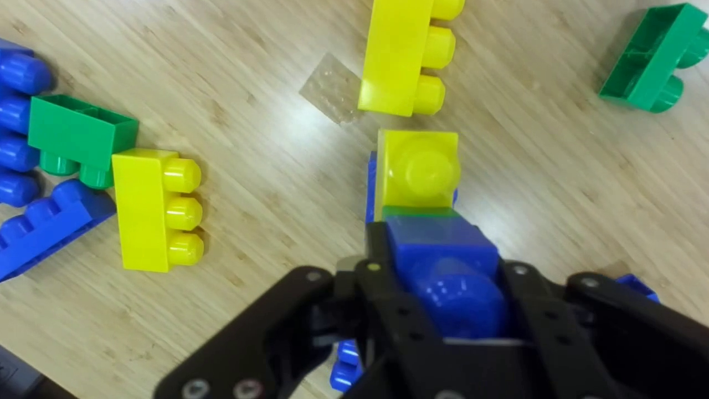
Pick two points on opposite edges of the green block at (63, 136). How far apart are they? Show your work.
Actual size ≈ 6.3 cm
Edge pixels: (29, 125), (114, 153)
Size in pixels = √((114 - 29)² + (153 - 125)²) = 89 px
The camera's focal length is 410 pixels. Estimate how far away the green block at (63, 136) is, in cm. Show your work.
Depth = focal length × actual size / size in pixels = 410 × 6.3 / 89 = 29.0 cm
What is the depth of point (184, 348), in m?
0.392
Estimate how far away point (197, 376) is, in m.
0.081
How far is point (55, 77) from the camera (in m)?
0.315
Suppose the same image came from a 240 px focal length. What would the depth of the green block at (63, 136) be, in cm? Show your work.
Depth = focal length × actual size / size in pixels = 240 × 6.3 / 89 = 17.0 cm
